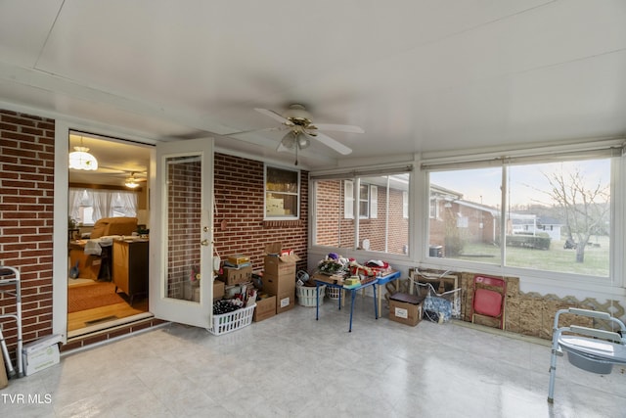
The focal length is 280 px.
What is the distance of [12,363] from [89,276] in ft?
10.7

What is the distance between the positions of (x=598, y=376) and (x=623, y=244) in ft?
4.68

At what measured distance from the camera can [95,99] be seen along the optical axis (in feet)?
7.45

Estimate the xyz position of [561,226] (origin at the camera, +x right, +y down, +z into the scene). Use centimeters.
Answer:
(298, 21, 340)

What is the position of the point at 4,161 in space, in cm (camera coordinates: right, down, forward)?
(-257, -40, 237)

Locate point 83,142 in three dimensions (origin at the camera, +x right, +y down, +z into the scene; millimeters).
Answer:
(-3308, -959, 4094)

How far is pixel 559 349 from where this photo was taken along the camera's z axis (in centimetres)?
220

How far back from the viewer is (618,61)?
67.3 inches

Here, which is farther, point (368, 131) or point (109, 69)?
point (368, 131)

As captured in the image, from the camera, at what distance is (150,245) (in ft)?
11.4

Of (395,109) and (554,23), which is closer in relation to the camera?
(554,23)

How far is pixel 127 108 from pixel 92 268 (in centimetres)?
412

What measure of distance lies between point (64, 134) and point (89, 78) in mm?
895

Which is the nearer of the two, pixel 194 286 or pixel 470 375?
pixel 470 375

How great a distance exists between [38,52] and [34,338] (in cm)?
239

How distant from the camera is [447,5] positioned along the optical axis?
1298 mm

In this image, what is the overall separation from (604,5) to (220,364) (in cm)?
346

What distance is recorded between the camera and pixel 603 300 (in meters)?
3.11

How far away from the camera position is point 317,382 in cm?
238

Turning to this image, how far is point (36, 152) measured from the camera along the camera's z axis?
8.25ft

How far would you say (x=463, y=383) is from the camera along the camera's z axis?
2.42 metres

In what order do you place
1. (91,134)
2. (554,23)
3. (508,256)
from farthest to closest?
(508,256)
(91,134)
(554,23)

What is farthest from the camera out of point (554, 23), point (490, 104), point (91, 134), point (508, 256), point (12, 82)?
point (508, 256)
